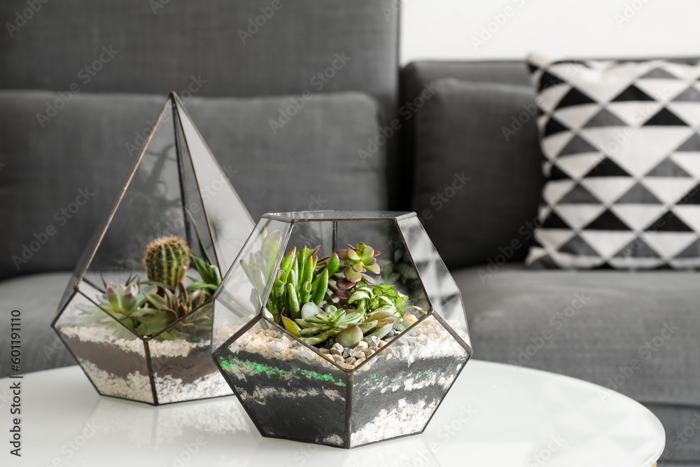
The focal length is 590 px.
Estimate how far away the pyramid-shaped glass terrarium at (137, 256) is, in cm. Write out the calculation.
Opposite edges: (174, 92), (131, 399)
Real size ≈ 33.2 cm
Size in the image = √((174 - 131)² + (399 - 92)²) = 310 px
Distance = focal length × real size / size in the image = 590 × 33.2 / 310 = 63.2 cm
